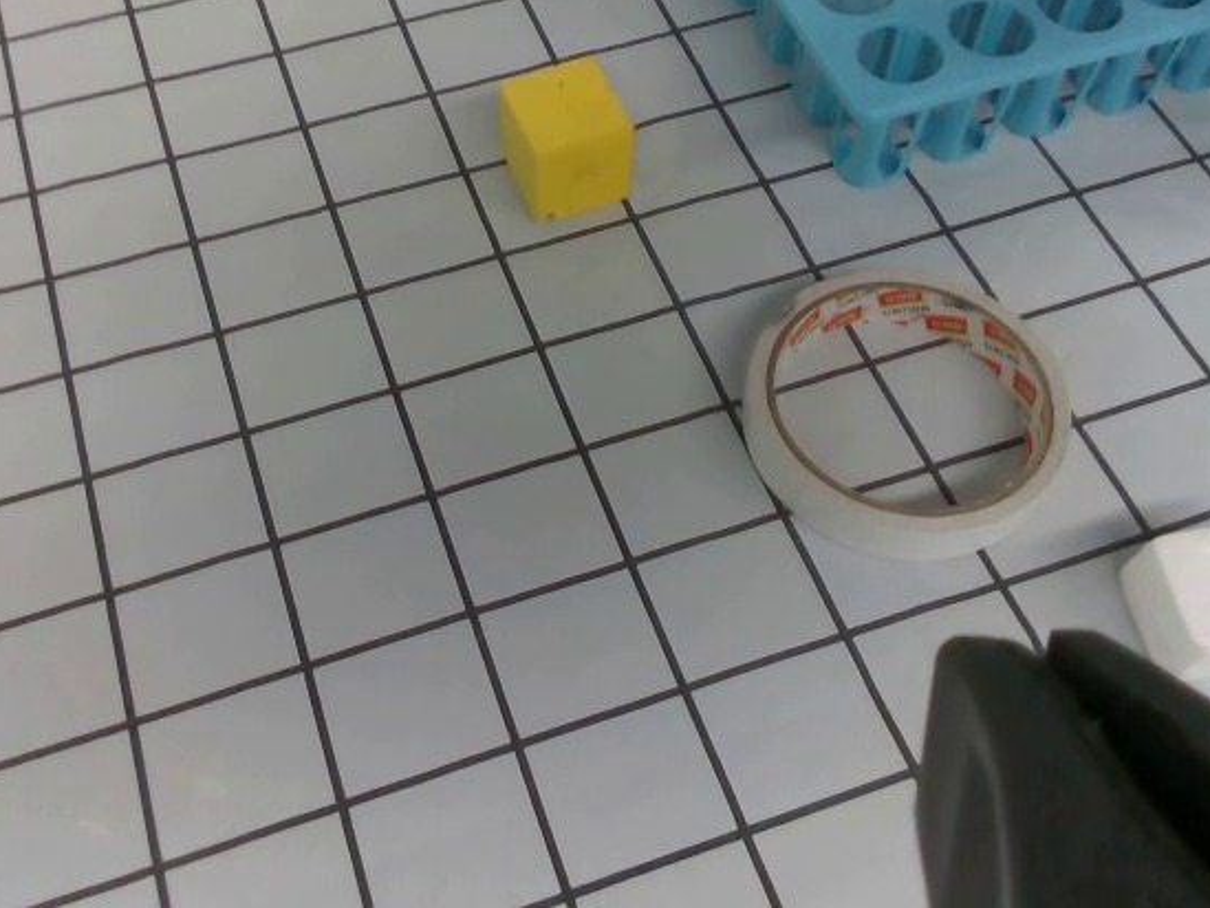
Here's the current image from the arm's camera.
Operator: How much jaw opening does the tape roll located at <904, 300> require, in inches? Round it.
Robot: I'd say 4 in.
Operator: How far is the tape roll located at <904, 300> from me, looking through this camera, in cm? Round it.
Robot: Somewhere near 43 cm.
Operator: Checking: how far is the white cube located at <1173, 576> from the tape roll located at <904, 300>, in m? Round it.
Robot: Somewhere around 0.12 m.
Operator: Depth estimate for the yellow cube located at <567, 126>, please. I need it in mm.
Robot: Close to 446 mm.
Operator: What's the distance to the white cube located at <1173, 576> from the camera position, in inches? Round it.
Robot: That's 14 in.
